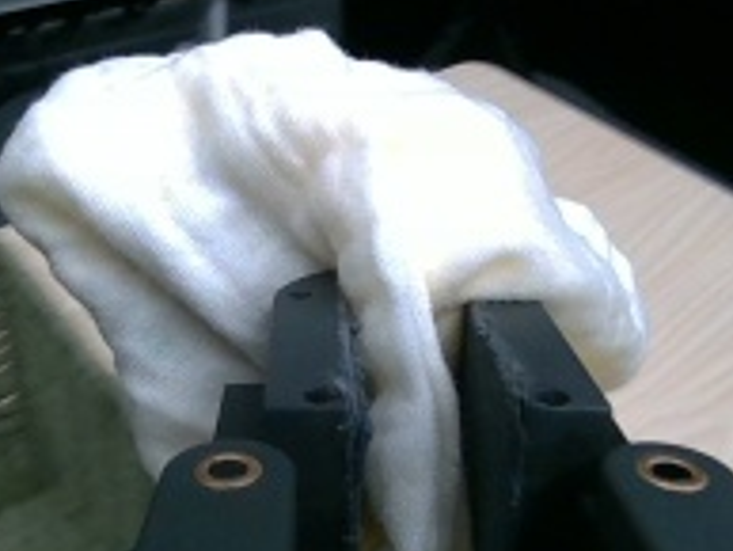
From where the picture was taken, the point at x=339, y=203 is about 10.0cm away.
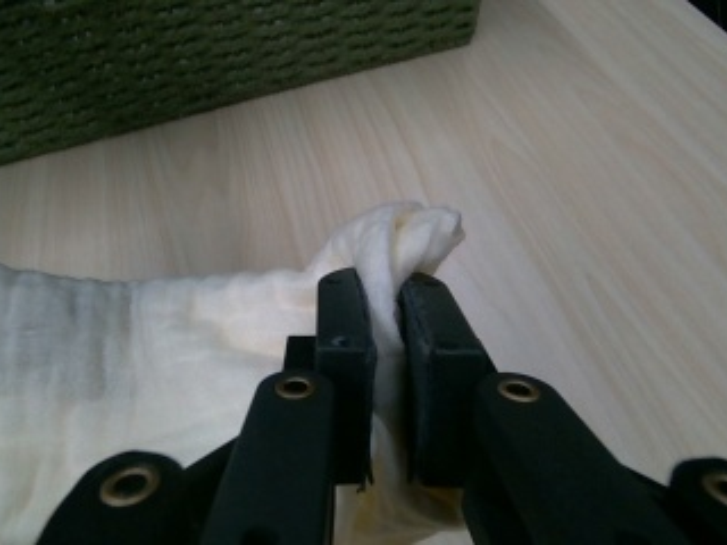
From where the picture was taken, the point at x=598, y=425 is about 21.5cm away.
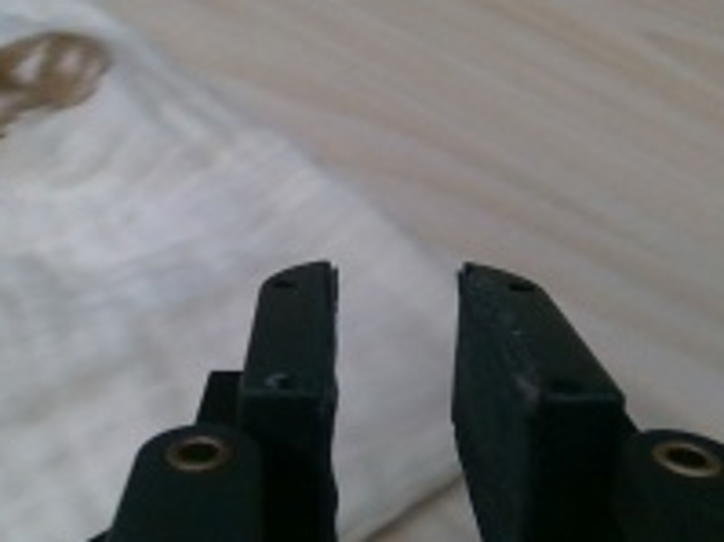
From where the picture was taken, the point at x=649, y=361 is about 15.1cm away.
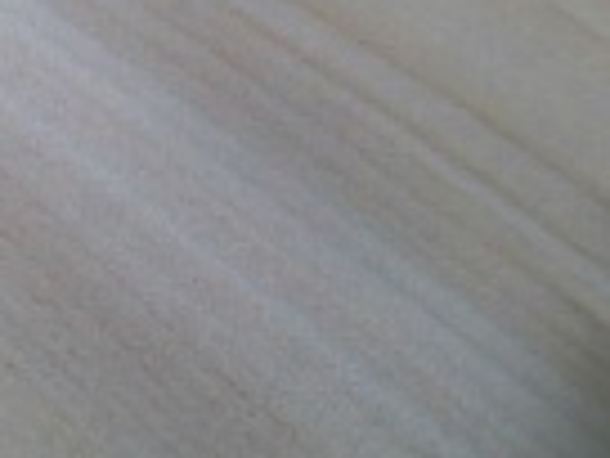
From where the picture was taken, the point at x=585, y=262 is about 11.4cm away.
